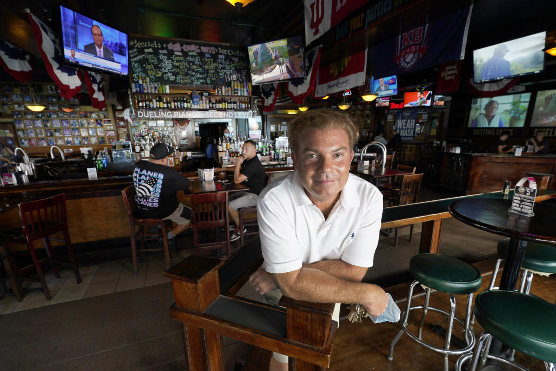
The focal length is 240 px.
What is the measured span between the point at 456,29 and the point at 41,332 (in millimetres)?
5927

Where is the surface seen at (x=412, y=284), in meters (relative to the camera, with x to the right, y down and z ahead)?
(0.99, 0.73, 1.74)

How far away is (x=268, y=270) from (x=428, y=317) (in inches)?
81.2

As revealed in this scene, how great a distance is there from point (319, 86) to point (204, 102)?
324 cm

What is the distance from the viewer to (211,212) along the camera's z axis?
3.81 m

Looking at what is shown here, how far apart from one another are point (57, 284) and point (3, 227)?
111cm

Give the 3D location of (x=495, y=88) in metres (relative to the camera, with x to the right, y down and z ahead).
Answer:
(5.46, -2.44, 5.97)

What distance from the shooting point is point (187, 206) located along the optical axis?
144 inches

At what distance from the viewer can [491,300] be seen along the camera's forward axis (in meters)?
1.26

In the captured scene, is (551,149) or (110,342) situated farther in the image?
(551,149)

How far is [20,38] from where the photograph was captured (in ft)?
11.7

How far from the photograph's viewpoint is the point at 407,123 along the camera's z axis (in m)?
11.9

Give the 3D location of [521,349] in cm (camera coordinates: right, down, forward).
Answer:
(110, 74, 108)

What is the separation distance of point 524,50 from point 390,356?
627 centimetres

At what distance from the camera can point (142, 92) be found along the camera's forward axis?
230 inches

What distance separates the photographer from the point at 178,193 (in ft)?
13.0

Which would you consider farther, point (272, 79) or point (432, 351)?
point (272, 79)

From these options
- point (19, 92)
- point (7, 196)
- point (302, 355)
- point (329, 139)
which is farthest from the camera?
point (19, 92)

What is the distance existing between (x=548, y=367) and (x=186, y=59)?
7250 millimetres

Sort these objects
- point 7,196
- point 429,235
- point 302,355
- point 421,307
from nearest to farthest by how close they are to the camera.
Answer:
point 302,355 < point 421,307 < point 429,235 < point 7,196

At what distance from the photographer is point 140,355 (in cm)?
200

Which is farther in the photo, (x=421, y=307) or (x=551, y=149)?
(x=551, y=149)

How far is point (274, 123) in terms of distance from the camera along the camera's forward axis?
454 inches
